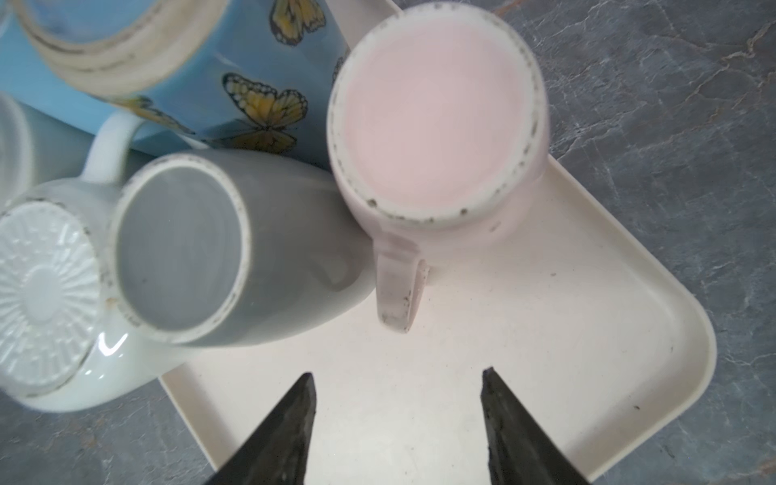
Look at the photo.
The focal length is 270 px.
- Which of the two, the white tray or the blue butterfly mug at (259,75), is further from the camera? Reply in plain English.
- It's the white tray.
